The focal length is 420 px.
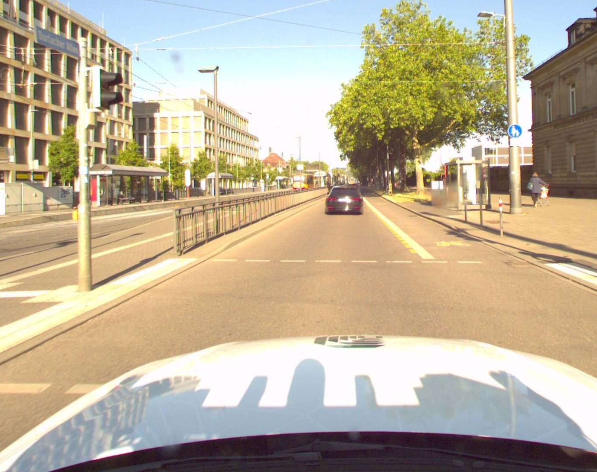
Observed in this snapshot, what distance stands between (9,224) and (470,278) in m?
19.2

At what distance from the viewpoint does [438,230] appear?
13303 millimetres

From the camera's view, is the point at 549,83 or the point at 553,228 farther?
the point at 549,83

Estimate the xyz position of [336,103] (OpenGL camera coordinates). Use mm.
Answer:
(3860, 12504, -38993)

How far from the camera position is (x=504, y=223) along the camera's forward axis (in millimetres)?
13701

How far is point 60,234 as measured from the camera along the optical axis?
16.0 metres

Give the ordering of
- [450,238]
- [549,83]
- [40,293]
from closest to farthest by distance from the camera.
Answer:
1. [40,293]
2. [450,238]
3. [549,83]

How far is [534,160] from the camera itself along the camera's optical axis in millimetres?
31654

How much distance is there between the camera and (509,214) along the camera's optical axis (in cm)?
1620

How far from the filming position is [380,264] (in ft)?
25.5

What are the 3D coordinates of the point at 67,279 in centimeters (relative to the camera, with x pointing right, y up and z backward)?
(-361, -63, -734)

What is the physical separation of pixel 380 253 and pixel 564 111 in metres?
25.8

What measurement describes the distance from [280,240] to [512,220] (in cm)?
880

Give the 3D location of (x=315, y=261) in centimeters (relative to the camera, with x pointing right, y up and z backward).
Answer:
(38, -46, -821)

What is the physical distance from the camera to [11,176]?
157 ft

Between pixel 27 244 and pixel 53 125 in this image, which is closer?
pixel 27 244

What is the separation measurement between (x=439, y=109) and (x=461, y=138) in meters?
7.24

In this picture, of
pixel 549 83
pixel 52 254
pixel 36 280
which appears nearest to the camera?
pixel 36 280

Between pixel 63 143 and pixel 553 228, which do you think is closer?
pixel 553 228

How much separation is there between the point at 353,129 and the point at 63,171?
30935mm

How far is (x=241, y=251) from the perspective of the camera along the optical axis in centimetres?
968

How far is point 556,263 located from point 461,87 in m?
26.6

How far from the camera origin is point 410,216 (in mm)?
18956
